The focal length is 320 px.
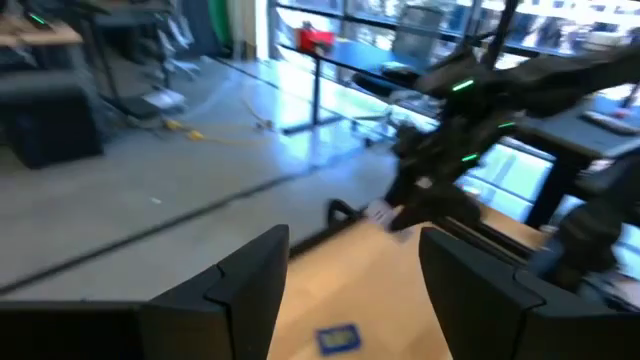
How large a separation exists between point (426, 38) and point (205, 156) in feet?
7.053

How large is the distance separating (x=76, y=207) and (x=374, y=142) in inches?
93.55

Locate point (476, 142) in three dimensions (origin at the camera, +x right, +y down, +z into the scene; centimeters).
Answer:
(18.7, -5.0, 39.3)

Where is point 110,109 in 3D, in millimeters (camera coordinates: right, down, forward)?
(-2046, -713, 3087)

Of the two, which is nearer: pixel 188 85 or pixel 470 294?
pixel 470 294

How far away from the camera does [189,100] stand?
3.561 m

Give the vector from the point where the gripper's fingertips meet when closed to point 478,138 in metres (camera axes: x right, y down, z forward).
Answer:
(0.179, -0.074, 0.282)

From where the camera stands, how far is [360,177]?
8.418ft

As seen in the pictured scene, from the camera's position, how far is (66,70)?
2.399 metres

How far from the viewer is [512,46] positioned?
115.89 inches

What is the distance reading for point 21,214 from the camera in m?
1.879

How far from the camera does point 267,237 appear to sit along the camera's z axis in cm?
9.4

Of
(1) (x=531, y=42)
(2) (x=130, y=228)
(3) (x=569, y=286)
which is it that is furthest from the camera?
(1) (x=531, y=42)

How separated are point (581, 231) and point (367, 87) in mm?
2537

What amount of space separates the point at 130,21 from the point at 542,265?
3279 mm

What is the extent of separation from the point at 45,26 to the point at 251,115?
1.691 m

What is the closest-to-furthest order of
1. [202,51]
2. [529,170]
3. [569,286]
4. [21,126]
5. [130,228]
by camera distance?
[569,286]
[130,228]
[21,126]
[529,170]
[202,51]

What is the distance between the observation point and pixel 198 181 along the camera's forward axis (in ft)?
7.584

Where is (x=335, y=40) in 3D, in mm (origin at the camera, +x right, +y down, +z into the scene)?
(110, -1259, 2840)

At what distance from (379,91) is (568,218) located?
7.962 feet

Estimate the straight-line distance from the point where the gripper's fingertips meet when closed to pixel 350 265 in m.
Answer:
0.529

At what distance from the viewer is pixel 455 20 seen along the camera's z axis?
127.91 inches

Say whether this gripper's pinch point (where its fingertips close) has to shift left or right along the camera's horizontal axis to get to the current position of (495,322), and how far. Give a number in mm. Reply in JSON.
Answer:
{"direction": "right", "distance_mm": 26}

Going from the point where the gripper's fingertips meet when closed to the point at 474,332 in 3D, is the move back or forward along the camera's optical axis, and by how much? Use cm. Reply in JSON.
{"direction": "back", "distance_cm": 3.5}

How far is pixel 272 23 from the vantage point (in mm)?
4867
